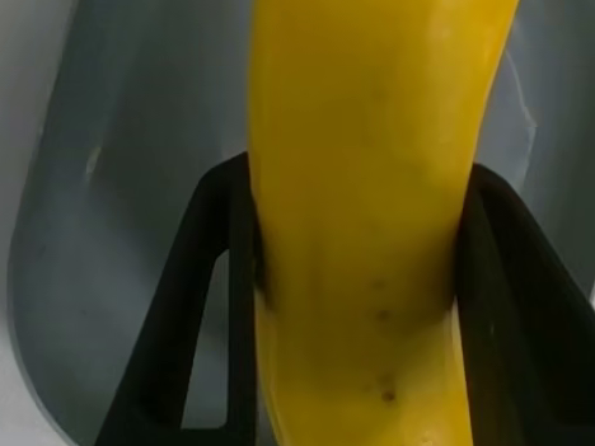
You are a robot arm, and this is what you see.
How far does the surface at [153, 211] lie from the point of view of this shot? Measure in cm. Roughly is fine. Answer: 17
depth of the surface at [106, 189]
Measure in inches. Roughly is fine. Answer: 7
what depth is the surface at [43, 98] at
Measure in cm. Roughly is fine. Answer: 16
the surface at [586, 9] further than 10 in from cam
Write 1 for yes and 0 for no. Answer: 0
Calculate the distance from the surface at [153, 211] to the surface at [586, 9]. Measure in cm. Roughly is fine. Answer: 12
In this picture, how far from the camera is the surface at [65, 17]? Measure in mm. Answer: 161
